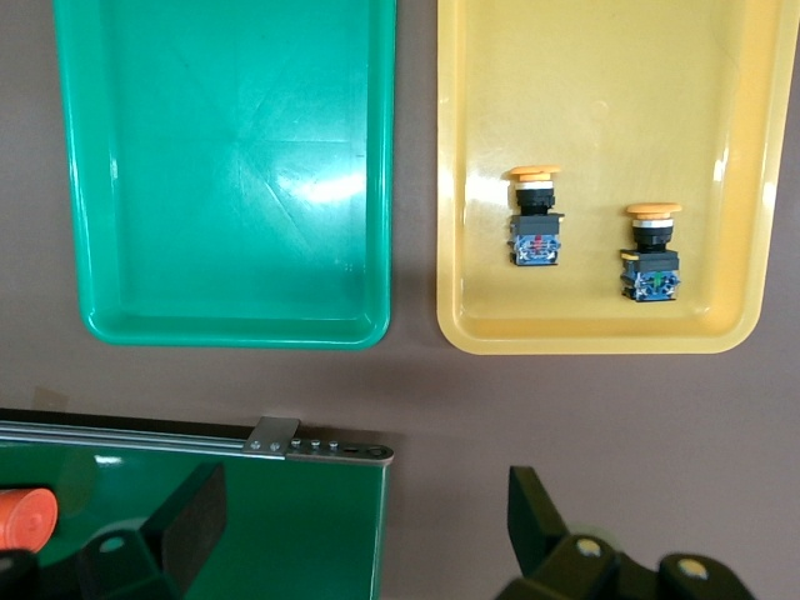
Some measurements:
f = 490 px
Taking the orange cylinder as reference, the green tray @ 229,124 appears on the right side in the photo.
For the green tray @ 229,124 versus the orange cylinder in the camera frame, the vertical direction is up.
